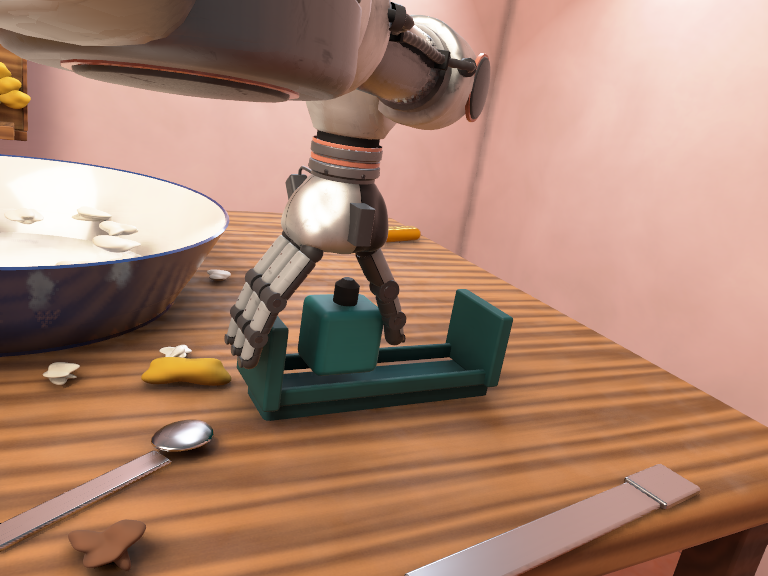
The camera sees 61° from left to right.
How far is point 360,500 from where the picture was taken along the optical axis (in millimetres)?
512

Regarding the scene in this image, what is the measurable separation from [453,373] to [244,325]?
0.792 feet

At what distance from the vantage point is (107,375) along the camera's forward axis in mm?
633

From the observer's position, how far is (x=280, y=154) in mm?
2106

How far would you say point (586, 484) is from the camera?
58.5 cm

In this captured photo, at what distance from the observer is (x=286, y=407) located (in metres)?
0.605

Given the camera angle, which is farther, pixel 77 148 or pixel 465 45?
pixel 77 148

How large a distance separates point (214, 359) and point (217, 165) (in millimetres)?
1491

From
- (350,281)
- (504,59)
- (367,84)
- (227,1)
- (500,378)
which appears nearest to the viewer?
(227,1)

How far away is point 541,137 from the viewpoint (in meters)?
2.174

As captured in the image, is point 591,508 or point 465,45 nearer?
point 465,45

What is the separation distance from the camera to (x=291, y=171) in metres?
2.144

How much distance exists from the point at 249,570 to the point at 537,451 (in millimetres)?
312

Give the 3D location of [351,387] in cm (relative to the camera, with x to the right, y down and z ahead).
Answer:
(-3.1, 9.5, 62.2)

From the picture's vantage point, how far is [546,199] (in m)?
2.157

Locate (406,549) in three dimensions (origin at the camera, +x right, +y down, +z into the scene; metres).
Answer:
(0.016, 0.189, 0.467)

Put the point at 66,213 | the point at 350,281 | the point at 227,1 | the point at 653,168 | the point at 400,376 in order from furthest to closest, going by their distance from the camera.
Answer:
the point at 653,168 → the point at 66,213 → the point at 400,376 → the point at 350,281 → the point at 227,1

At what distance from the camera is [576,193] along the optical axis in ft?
6.692

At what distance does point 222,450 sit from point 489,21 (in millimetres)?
2111

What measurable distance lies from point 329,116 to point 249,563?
32.7 centimetres

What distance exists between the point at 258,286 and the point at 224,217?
0.338 meters

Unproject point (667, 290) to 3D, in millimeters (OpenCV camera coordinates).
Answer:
(768, 7, 1756)

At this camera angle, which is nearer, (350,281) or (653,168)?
(350,281)
